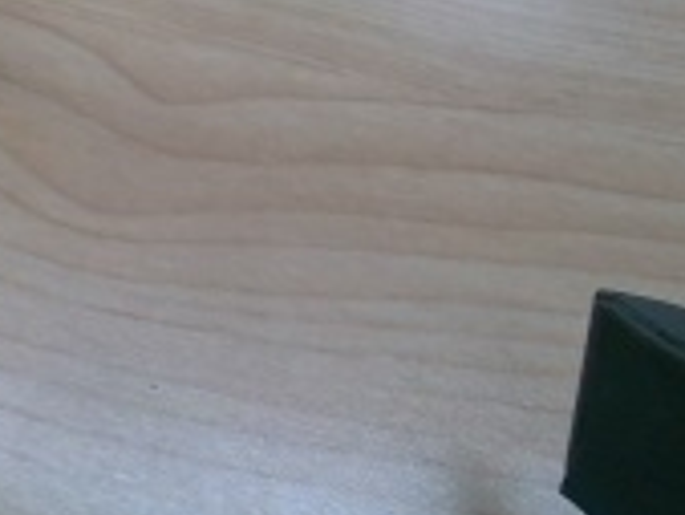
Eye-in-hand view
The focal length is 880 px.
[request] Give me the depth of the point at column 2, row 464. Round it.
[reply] about 11 centimeters
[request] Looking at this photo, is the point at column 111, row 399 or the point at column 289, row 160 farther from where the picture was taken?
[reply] the point at column 289, row 160
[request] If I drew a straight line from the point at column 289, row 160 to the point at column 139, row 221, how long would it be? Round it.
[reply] about 3 centimeters
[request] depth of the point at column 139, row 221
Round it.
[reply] about 14 centimeters
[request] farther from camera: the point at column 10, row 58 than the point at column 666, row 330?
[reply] yes
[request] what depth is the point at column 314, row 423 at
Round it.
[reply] about 12 centimeters
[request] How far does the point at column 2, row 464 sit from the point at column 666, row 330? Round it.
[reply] about 8 centimeters
